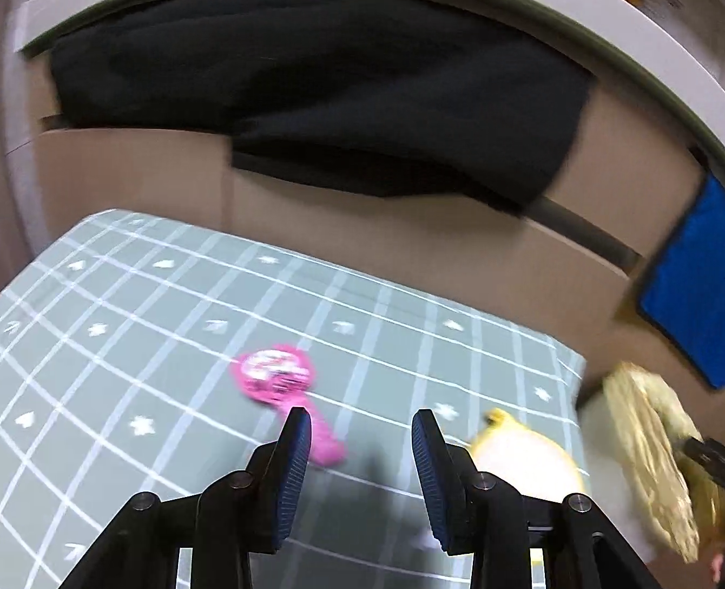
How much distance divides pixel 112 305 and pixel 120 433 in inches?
4.89

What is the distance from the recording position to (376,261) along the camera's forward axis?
0.342 meters

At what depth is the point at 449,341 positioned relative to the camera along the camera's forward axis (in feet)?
0.952

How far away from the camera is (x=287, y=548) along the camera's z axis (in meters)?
0.136

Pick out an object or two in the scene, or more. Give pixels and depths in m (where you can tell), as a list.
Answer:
- bin (645,451)
- black cloth (330,99): 0.245 m
- pink wrapper (276,375): 0.203 m
- grey-green checked mat (114,343): 0.201 m

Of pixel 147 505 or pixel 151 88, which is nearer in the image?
pixel 147 505

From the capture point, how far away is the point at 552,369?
295mm

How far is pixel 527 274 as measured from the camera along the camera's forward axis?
1.006 feet

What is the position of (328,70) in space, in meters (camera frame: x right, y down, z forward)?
(-0.026, -0.183, 0.226)

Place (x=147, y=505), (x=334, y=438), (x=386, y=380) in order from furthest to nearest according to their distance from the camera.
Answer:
(x=386, y=380) > (x=334, y=438) > (x=147, y=505)

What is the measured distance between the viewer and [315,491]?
0.166 m

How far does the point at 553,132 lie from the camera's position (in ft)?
0.670

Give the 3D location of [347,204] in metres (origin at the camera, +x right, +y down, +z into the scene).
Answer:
(-0.015, -0.087, 0.314)

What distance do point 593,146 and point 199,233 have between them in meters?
0.399

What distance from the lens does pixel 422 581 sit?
0.132m

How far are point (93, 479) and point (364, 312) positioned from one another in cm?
25.2

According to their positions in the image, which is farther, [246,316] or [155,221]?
[155,221]

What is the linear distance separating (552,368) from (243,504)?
324mm
